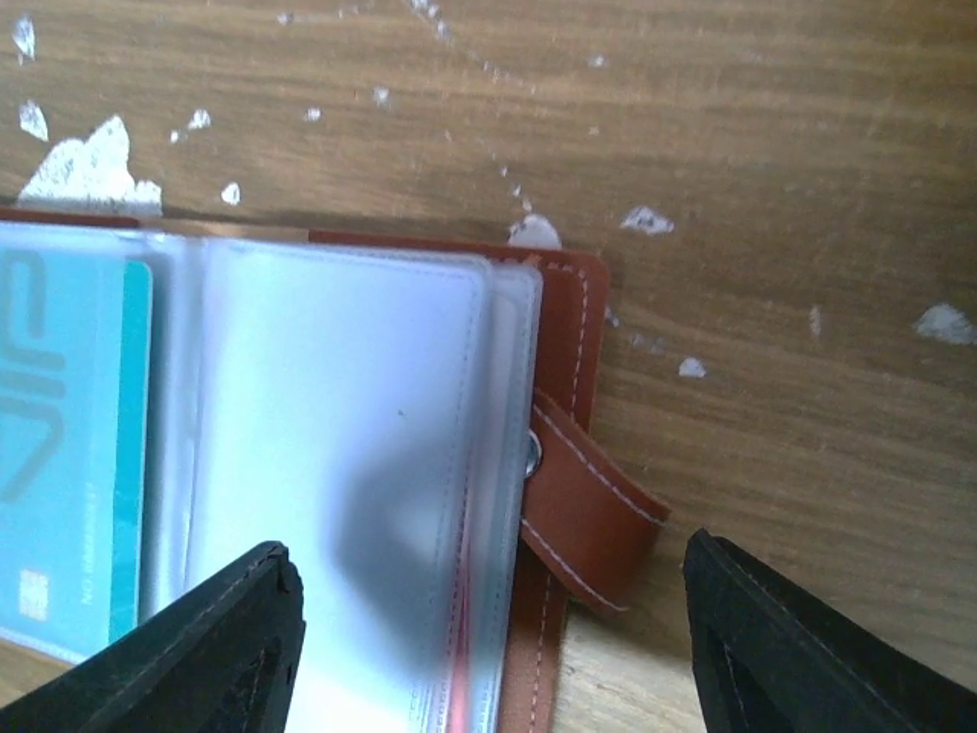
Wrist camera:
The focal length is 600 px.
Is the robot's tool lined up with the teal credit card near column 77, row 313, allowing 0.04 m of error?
no
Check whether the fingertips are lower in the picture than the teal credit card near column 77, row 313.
yes
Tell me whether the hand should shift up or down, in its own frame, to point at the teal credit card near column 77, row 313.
up
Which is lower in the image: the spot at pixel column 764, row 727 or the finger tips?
the spot at pixel column 764, row 727
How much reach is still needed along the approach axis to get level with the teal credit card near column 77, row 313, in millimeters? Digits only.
43
